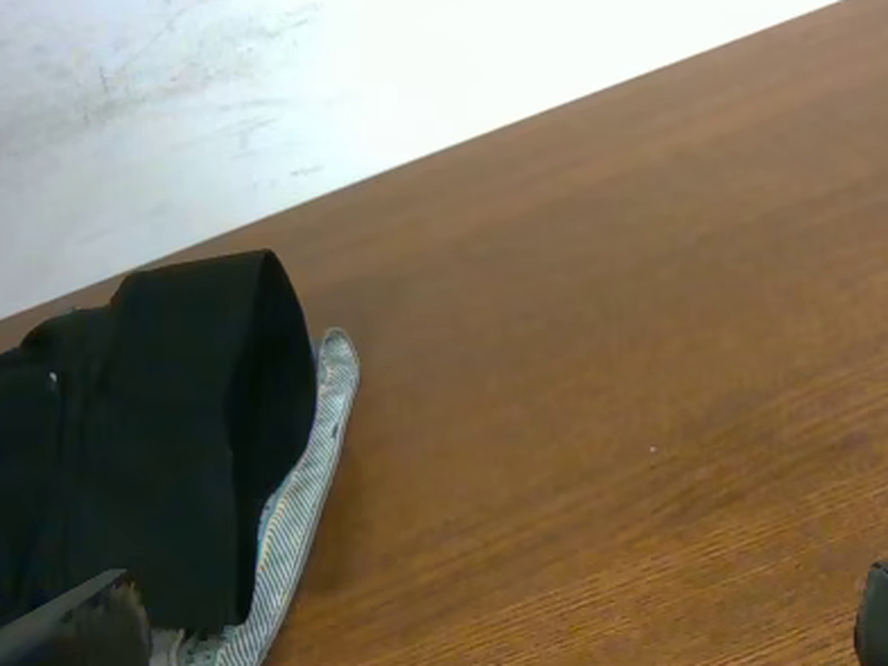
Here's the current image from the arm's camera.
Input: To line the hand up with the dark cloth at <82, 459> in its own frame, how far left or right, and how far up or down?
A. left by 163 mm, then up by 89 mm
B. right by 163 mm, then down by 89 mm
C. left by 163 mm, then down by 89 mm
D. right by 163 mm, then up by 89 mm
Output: C.
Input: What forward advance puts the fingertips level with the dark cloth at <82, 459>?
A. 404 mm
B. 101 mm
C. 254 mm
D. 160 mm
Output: D.
